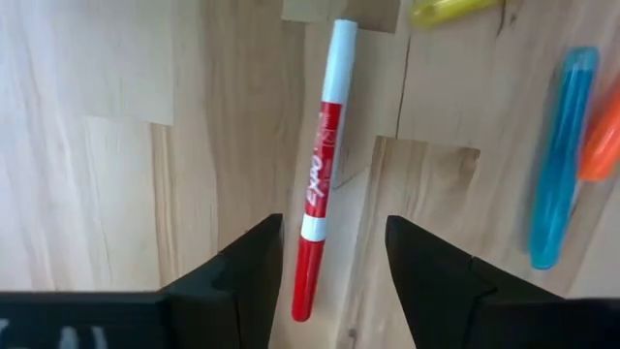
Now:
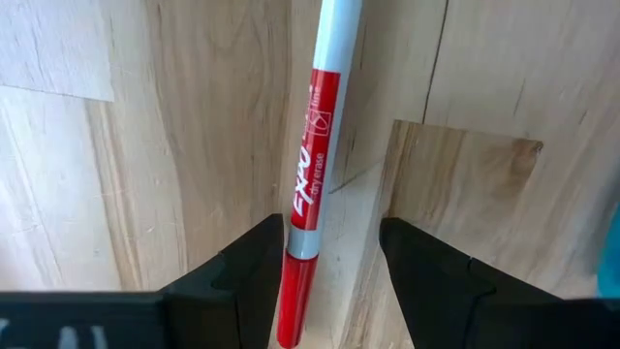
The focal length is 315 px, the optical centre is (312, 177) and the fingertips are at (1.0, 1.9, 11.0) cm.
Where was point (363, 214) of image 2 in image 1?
[356, 206]
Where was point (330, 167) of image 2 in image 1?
[335, 169]
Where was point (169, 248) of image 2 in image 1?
[203, 242]
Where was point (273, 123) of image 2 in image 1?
[290, 141]
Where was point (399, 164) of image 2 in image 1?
[381, 168]
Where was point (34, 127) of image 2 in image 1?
[108, 147]
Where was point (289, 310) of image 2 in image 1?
[302, 286]
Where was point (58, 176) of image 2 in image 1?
[121, 185]
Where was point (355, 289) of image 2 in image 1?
[352, 270]
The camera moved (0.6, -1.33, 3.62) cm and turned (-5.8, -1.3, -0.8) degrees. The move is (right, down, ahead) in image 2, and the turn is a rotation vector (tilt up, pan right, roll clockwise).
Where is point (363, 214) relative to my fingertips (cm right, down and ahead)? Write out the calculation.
In image 1: (356, 206)
Lens distortion: small
Corrected for the turn = (356, 206) rotated by (5.8, 1.3, 0.8) degrees = (363, 175)
Disparity in y = 175 - 214 = -39 px
Pixels from centre = 175 - 177 = -2 px
Depth = (focal length × move down - pixels from centre × move ahead) / disparity = (315 × (-1.33) - (-2) × 3.62) / (-39) = (-418.95 - (-7.24)) / (-39) = -411.71 / (-39) = 10.6 cm
Right of the camera = (x - centre x) × depth / focal length = (363 - 312) × 10.6 / 315 = 1.7 cm
Down from the camera = (y - centre y) × depth / focal length = (214 - 177) × 10.6 / 315 = 1.2 cm
Offset = (right, down, depth) - fingertips = (1.7, 1.2, 10.6) - (1.0, 1.9, 11.0) = (0.7, -0.7, -0.4) cm
Between the fingers? yes
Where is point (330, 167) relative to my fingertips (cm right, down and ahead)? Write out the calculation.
In image 1: (335, 169)
Lens distortion: small
Corrected for the turn = (335, 169) rotated by (5.8, 1.3, 0.8) degrees = (343, 137)
Disparity in y = 137 - 167 = -30 px
Pixels from centre = 137 - 177 = -40 px
Depth = (focal length × move down - pixels from centre × move ahead) / disparity = (315 × (-1.33) - (-40) × 3.62) / (-30) = (-418.95 - (-144.8)) / (-30) = -274.15 / (-30) = 9.1 cm
Right of the camera = (x - centre x) × depth / focal length = (330 - 312) × 9.1 / 315 = 0.5 cm
Down from the camera = (y - centre y) × depth / focal length = (167 - 177) × 9.1 / 315 = -0.3 cm
Offset = (right, down, depth) - fingertips = (0.5, -0.3, 9.1) - (1.0, 1.9, 11.0) = (-0.5, -2.2, -1.9) cm
Between the fingers? no
